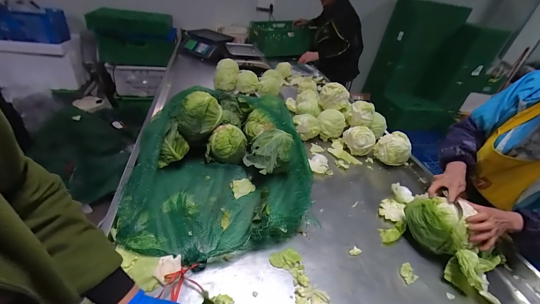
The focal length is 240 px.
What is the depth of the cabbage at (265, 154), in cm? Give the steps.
Edges: (281, 130), (260, 173)
Real size ≈ 16.3 cm
Size in pixels = √((281 - 260)² + (173 - 130)²) = 48 px
Depth = focal length · real size / size in pixels = 240 · 16.3 / 48 = 81.5 cm
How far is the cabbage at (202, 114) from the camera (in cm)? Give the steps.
Edges: (197, 91), (197, 143)
Real size ≈ 17.7 cm
Size in pixels = 143 - 91 = 52 px
Depth = focal length · real size / size in pixels = 240 · 17.7 / 52 = 81.7 cm
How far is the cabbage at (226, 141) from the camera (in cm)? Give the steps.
Edges: (206, 144), (247, 144)
Real size ≈ 14.5 cm
Size in pixels = 247 - 206 = 41 px
Depth = focal length · real size / size in pixels = 240 · 14.5 / 41 = 84.9 cm
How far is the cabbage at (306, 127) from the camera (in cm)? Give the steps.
Edges: (296, 114), (306, 141)
Real size ≈ 12.4 cm
Size in pixels = √((306 - 296)² + (141 - 114)²) = 29 px
Depth = focal length · real size / size in pixels = 240 · 12.4 / 29 = 102.6 cm
